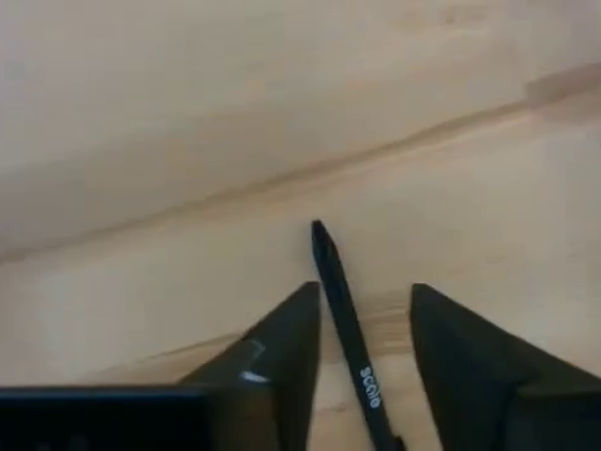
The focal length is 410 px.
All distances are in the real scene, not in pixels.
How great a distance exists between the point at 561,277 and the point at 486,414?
146mm

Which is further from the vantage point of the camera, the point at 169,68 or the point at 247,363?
the point at 169,68

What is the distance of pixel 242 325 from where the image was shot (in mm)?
174

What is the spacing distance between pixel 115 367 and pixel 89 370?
1.1 cm

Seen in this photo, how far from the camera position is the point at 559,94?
166mm

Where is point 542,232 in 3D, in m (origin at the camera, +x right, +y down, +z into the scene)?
(0.109, 0.003, 0.174)

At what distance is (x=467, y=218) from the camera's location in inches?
6.76

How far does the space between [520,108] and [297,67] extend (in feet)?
0.31

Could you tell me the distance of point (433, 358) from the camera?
84 millimetres

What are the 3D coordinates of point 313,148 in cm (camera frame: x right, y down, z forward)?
(0.6, -3.1, 16.6)

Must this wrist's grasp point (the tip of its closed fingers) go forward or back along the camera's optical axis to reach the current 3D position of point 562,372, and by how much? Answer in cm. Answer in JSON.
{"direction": "back", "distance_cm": 5.0}

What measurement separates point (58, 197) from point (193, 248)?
0.06 meters

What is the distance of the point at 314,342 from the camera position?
90mm

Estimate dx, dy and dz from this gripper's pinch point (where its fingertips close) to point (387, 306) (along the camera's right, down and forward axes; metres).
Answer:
(0.020, 0.015, 0.067)

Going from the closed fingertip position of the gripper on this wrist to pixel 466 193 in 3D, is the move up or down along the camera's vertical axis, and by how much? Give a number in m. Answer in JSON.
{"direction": "up", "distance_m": 0.034}

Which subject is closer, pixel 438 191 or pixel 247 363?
pixel 247 363

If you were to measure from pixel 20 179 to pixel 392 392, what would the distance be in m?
0.18

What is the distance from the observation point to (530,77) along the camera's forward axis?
16.5 cm

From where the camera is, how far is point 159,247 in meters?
0.17

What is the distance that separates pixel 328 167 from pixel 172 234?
0.227ft

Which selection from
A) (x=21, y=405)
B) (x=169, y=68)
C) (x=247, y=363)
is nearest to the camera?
(x=21, y=405)

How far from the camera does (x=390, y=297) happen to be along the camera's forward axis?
0.17 m

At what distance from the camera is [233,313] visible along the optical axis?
17.3cm

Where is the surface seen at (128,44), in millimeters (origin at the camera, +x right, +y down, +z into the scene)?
(-65, -68, 157)

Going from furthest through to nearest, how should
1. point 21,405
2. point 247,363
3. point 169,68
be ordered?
point 169,68 → point 247,363 → point 21,405

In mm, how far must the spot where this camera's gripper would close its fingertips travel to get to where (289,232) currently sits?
68

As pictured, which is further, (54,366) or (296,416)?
(54,366)
